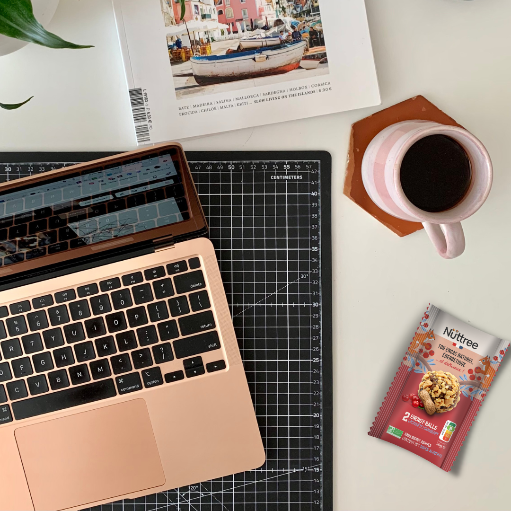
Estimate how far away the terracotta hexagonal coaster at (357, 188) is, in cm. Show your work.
Edges: (419, 95), (373, 216)
Actual span ≈ 18.5 cm
Span in pixels = √((419 - 373)² + (216 - 95)²) = 129 px
Focal length ≈ 410 px
Distance from the camera = focal length × actual span / span in pixels = 410 × 18.5 / 129 = 58.8 cm
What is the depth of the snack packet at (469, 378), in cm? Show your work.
Edges: (469, 325), (409, 450)
Actual span ≈ 20.4 cm
Span in pixels = √((469 - 409)² + (450 - 325)²) = 139 px
Distance from the camera = focal length × actual span / span in pixels = 410 × 20.4 / 139 = 60.2 cm
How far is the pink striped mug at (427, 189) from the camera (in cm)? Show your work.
Edges: (375, 134), (475, 212)
Actual span ≈ 15.2 cm
Span in pixels = √((475 - 375)² + (212 - 134)²) = 127 px
Distance from the camera = focal length × actual span / span in pixels = 410 × 15.2 / 127 = 49.1 cm
